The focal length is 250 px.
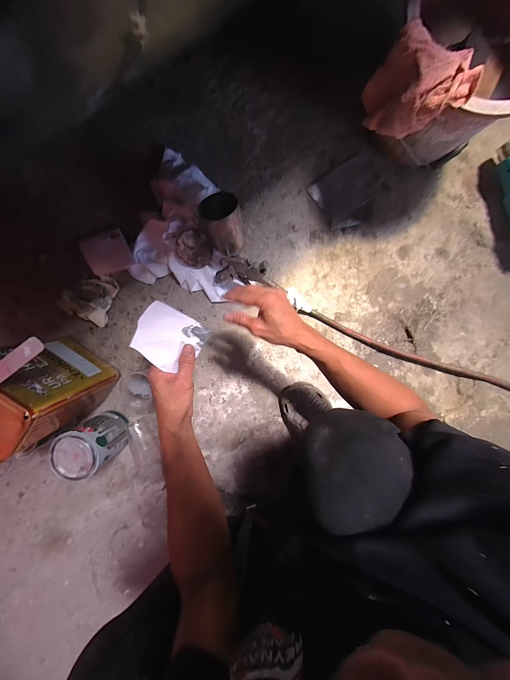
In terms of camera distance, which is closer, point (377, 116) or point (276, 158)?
point (377, 116)

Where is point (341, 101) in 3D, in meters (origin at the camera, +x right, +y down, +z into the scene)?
(0.183, -0.507, 0.534)

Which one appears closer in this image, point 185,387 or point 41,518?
point 185,387

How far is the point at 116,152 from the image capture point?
560 millimetres

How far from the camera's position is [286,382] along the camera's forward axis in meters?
0.627

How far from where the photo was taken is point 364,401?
0.388 meters

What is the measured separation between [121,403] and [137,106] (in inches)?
26.24

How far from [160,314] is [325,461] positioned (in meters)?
0.299

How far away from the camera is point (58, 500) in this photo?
25.94 inches

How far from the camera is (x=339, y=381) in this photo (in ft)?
1.319

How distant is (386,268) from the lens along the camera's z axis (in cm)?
60.6

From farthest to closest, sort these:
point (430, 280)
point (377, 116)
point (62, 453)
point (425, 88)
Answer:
point (430, 280), point (62, 453), point (377, 116), point (425, 88)

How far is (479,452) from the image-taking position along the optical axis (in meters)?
0.224

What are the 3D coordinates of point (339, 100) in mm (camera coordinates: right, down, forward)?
(179, -510, 534)

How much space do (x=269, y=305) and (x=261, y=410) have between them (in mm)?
349

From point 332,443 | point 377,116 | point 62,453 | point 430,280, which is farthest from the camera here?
point 430,280

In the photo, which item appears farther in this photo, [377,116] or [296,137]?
[296,137]

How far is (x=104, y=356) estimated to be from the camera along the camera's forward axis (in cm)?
61.5

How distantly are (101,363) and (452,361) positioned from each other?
0.851m

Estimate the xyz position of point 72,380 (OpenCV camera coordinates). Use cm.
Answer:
(-35.6, 7.9, 49.1)

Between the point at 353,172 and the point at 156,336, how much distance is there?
0.557 meters

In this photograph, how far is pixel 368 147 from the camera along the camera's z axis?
1.789 ft

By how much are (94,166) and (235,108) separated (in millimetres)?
340
